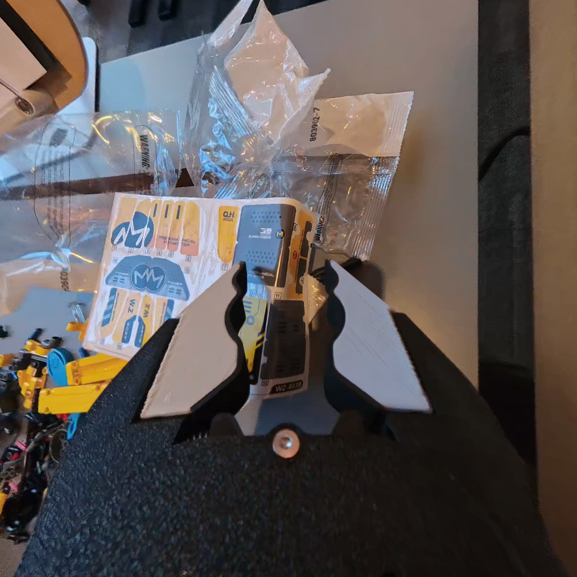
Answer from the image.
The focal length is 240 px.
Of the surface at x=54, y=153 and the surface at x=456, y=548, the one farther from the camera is the surface at x=54, y=153.
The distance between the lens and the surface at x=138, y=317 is 18.3 centimeters.
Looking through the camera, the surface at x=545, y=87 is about 11.6 centimeters away.
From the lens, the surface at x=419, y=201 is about 18.5 centimeters away.
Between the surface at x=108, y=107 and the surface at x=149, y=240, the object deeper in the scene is the surface at x=108, y=107.
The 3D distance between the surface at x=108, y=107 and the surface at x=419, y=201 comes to 37.2 centimeters.
